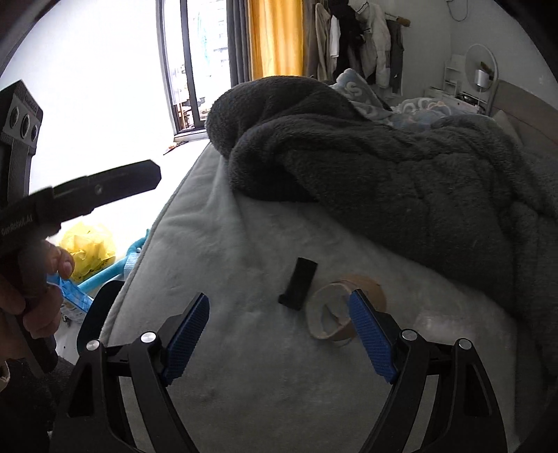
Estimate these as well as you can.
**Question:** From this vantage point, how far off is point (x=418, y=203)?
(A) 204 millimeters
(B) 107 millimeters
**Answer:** (A)

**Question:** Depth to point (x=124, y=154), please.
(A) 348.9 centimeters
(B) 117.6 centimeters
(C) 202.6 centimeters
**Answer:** (B)

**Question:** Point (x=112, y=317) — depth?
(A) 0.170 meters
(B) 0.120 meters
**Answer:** (A)

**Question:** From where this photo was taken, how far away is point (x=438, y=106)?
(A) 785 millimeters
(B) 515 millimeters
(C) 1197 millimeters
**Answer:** (B)

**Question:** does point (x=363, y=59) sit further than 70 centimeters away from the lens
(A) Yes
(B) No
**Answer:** (A)

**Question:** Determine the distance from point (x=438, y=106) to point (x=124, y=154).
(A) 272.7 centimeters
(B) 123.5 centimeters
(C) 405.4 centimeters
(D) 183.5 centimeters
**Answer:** (D)

